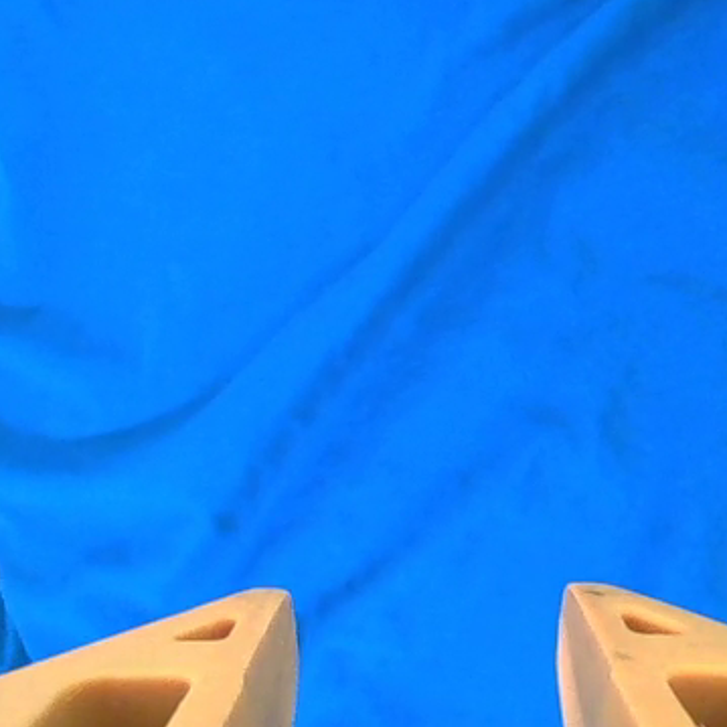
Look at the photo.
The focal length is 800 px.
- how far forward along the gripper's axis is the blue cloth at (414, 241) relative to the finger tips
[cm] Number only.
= 15.4
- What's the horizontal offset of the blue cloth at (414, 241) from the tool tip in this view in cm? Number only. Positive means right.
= -0.3
